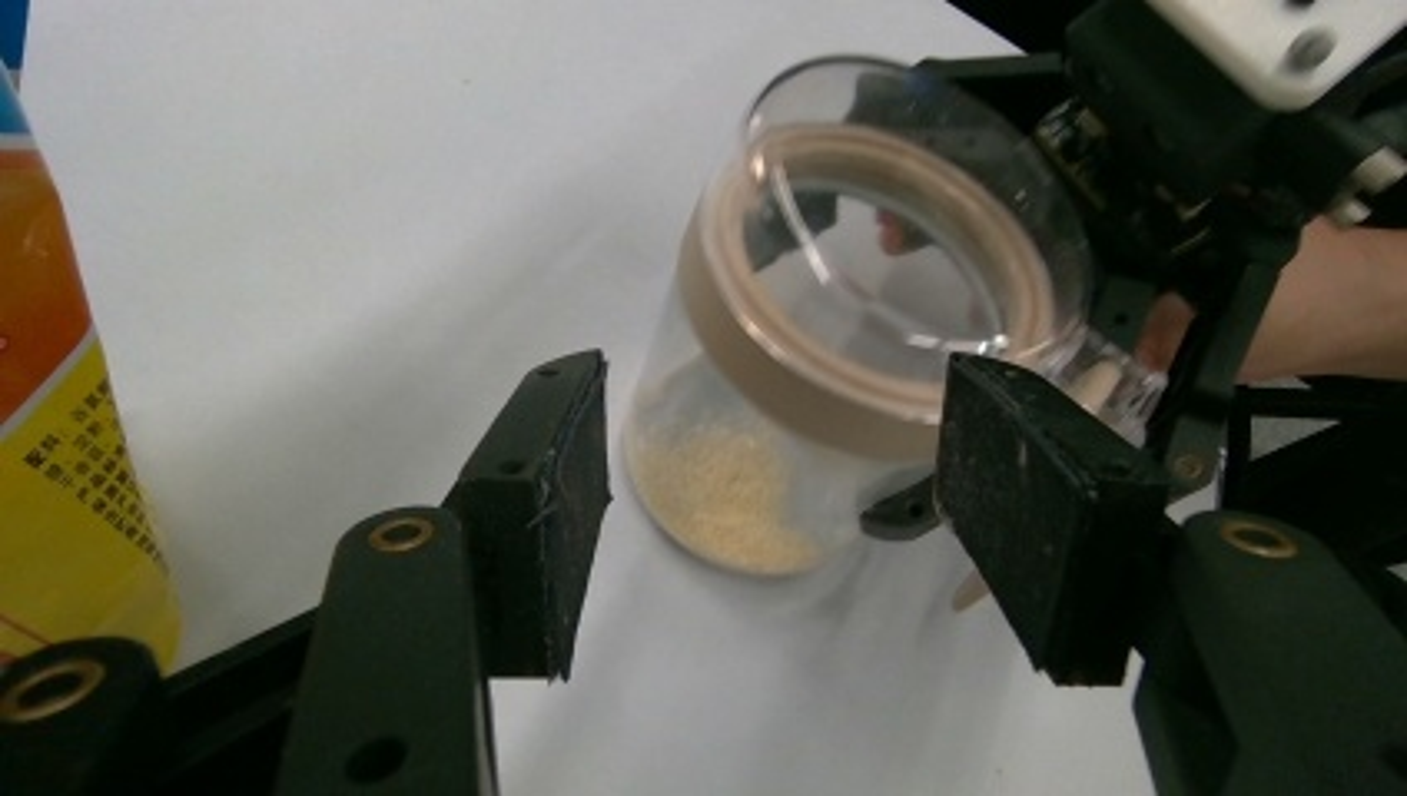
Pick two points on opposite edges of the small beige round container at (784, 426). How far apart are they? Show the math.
Real size: about 13.0 cm
Opposite edges: (632, 470), (1013, 135)
Size in the image = sqrt((1013 - 632)^2 + (470 - 135)^2) = 507 px
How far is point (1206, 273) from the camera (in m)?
0.165
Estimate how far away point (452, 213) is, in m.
0.237
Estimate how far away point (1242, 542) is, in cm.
6.8
